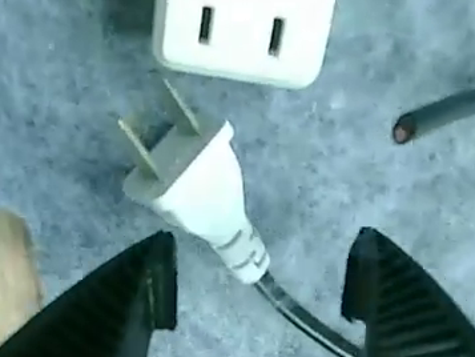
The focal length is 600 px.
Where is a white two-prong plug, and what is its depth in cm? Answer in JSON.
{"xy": [188, 177], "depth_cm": 11.1}
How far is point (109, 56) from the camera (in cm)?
12.1
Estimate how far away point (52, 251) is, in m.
0.143
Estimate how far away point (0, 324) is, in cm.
15.4
